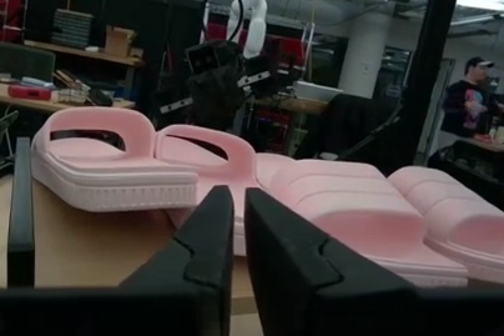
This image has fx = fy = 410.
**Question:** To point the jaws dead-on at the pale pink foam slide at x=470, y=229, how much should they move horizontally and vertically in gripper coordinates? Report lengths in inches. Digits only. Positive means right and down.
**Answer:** [7.7, 4.5]

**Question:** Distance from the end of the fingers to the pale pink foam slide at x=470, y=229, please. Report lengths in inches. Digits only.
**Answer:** 11.0

